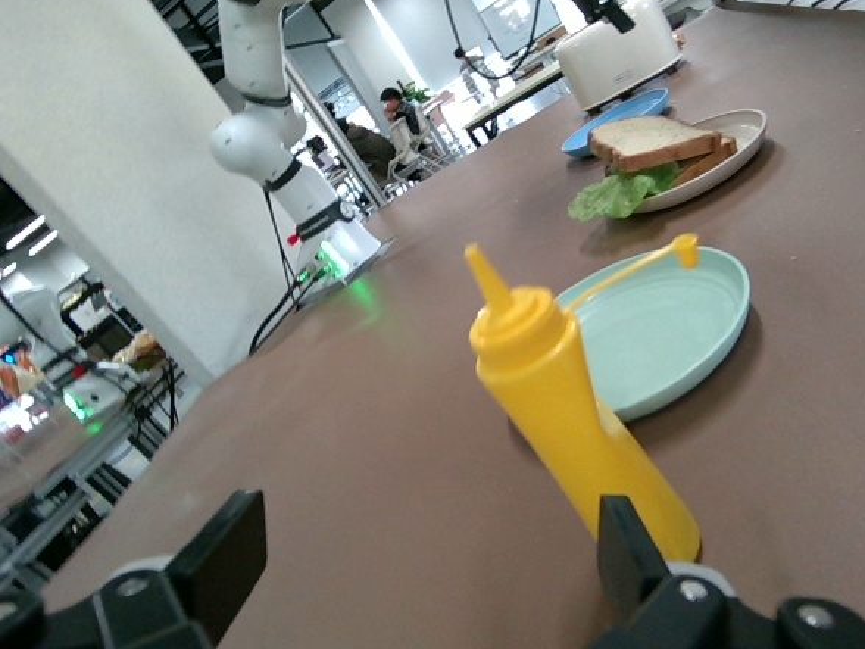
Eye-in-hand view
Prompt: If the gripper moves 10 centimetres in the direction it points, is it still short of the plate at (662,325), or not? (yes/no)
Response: Yes.

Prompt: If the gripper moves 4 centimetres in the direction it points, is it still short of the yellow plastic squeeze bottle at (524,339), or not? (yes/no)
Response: Yes.

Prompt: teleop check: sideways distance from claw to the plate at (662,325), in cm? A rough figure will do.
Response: Right 15 centimetres.

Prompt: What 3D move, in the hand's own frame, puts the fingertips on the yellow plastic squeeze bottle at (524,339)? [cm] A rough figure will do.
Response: Right 3 centimetres, up 4 centimetres, forward 5 centimetres.

